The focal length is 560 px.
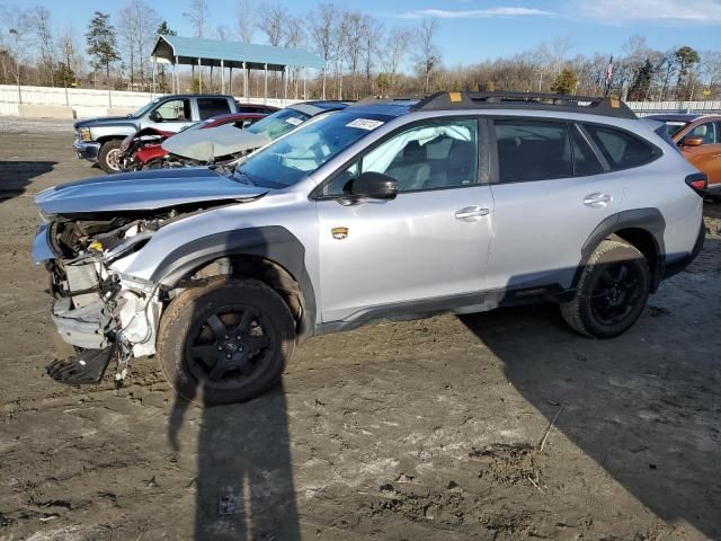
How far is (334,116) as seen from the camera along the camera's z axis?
176 inches

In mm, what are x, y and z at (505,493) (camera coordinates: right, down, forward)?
(735, 1130, 2820)

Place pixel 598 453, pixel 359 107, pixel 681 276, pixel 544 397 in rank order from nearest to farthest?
pixel 598 453 < pixel 544 397 < pixel 359 107 < pixel 681 276

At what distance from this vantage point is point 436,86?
51.9 m

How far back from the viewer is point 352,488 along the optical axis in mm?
2822

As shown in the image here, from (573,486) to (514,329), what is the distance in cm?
216

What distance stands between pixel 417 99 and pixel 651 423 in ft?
9.71

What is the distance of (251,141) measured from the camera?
5.44 meters

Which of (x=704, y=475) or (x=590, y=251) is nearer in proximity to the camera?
(x=704, y=475)

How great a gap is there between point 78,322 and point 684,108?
48.4m

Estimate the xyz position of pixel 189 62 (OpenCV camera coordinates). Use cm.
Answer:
(-942, -1147, 3066)

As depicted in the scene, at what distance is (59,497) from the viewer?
2.68 meters

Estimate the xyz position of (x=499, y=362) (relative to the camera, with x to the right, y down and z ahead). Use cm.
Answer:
(107, 71, 428)

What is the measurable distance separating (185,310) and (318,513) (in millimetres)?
1370

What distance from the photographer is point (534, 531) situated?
8.42 ft

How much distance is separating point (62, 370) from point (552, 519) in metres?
2.86

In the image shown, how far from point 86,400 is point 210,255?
1297 millimetres

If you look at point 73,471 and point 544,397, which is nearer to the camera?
point 73,471

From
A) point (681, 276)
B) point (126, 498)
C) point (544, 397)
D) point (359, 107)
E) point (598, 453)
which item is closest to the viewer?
point (126, 498)

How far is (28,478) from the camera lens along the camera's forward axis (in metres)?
2.79

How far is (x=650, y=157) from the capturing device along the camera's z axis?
4586 mm

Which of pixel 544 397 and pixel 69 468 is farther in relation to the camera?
pixel 544 397

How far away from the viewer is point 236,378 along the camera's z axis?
11.4 feet
